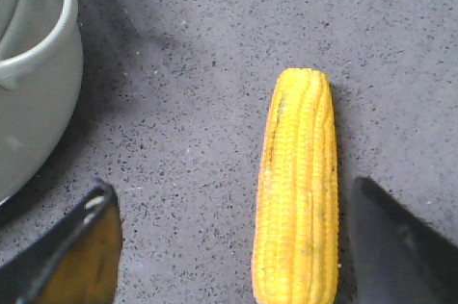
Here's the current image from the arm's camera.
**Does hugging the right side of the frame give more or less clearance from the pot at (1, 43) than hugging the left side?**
More.

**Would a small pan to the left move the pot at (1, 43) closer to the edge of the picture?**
No.

